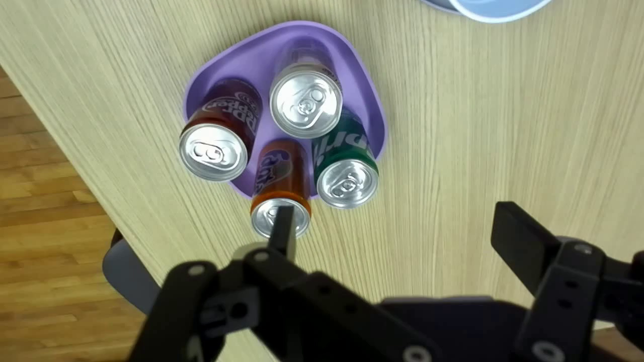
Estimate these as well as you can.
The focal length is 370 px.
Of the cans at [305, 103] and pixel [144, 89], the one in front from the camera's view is the cans at [305, 103].
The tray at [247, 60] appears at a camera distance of 35.1 centimeters.
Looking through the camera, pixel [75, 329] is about 171.7 centimeters away.
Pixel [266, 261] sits 11.3 centimeters from the camera.
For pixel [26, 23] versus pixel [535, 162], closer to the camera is pixel [26, 23].
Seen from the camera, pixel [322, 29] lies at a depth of 33.9 centimeters.
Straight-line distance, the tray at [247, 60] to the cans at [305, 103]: 11.6 centimeters.
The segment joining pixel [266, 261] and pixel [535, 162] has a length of 42.6 centimeters.
